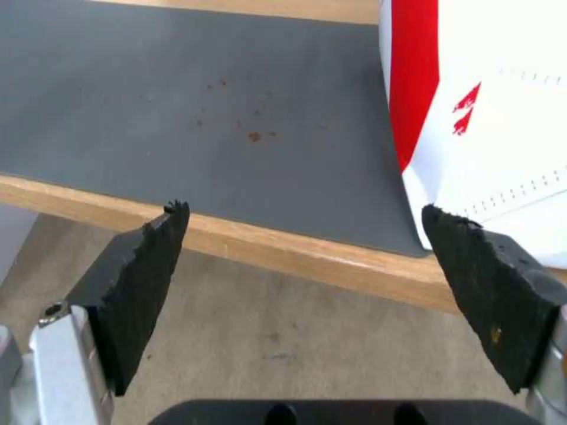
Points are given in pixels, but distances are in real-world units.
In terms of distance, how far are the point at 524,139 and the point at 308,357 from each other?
2.777ft

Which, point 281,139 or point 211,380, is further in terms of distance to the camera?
point 211,380

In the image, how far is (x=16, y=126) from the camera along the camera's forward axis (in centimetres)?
33.4

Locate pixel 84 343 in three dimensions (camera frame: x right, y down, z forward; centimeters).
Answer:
(-5.0, 2.5, 7.1)

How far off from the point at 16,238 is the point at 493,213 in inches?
65.43

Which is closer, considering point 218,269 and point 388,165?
point 388,165

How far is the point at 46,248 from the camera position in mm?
1237

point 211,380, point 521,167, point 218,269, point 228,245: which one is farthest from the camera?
point 218,269

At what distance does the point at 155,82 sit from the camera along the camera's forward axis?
394 mm

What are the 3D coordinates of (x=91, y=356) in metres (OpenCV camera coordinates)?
(-0.049, 0.028, 0.073)

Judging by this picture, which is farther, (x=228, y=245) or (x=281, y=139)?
(x=281, y=139)

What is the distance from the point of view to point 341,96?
1.233ft

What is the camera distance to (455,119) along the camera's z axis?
18.6cm

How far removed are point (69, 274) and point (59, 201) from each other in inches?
44.05

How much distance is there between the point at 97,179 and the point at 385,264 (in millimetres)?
279

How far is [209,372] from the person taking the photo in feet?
2.952

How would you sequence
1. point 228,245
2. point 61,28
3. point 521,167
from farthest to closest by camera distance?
point 61,28, point 228,245, point 521,167

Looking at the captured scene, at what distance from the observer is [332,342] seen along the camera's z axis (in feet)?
3.149

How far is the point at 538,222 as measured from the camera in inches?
8.13

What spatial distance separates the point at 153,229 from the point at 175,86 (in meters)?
0.328

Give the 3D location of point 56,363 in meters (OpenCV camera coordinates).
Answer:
(-0.051, 0.026, 0.064)

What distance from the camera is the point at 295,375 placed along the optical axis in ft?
2.945

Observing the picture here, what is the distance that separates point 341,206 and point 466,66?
0.416 ft
